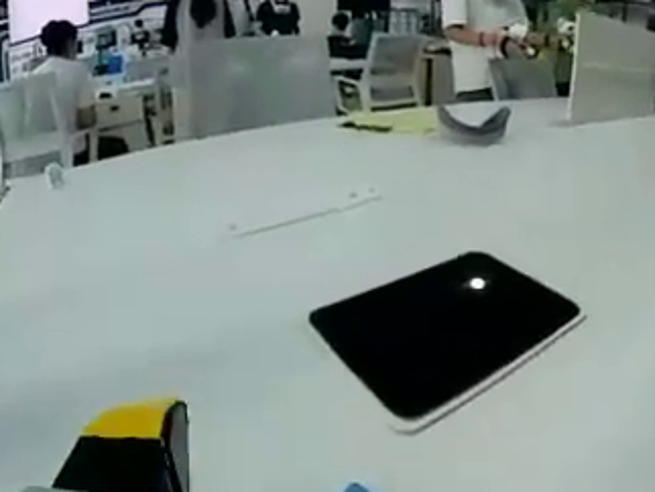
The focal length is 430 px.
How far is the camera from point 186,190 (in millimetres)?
747

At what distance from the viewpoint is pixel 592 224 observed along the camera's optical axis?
0.536 metres

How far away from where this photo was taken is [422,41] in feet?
8.865

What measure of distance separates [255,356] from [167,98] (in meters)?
2.669

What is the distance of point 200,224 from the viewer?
24.15 inches

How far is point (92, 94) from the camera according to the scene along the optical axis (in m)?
1.903

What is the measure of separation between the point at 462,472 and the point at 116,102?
8.742 ft

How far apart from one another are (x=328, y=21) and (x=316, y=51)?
13.603 feet

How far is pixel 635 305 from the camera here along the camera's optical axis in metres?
0.367

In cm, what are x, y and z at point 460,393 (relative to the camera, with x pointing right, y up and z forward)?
(9.8, -11.5, 30.4)

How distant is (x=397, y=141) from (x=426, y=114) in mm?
316

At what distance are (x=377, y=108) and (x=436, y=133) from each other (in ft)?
6.002

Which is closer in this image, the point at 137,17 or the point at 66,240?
the point at 66,240

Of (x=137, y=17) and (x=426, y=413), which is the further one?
(x=137, y=17)

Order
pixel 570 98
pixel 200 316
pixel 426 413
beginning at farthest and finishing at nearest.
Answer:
1. pixel 570 98
2. pixel 200 316
3. pixel 426 413

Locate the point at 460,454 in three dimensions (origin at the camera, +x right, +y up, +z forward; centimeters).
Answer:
(8.4, -14.5, 26.0)

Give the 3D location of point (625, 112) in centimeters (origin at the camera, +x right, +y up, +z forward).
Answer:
(108.4, 49.3, 125.2)

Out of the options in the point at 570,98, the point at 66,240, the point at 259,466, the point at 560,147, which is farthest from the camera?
the point at 570,98

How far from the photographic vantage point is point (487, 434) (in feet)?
0.888

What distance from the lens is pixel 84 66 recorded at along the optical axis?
1.775 metres

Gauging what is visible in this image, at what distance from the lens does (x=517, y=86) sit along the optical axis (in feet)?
5.224

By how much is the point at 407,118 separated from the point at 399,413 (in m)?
0.999

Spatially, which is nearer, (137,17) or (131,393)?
(131,393)
